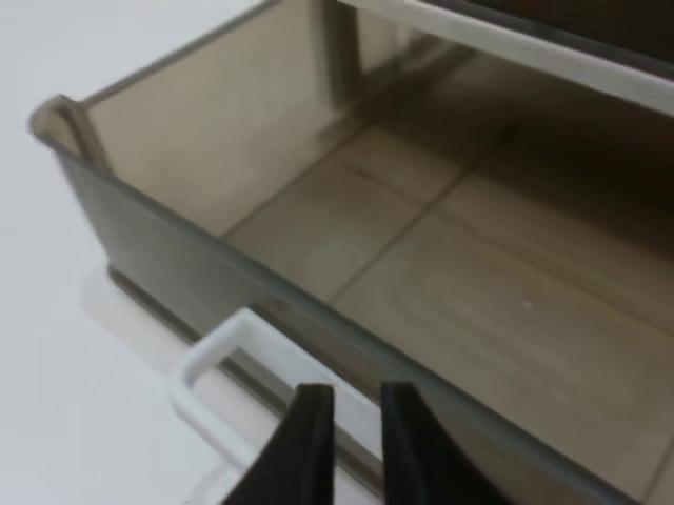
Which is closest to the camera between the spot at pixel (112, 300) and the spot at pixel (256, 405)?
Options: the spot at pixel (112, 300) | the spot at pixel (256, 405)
the spot at pixel (256, 405)
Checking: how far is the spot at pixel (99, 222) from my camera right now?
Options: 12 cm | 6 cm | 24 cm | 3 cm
24 cm
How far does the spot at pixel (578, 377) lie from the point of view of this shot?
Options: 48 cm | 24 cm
24 cm
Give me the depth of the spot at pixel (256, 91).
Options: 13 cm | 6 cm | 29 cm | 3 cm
29 cm
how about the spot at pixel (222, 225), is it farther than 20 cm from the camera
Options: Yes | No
Yes
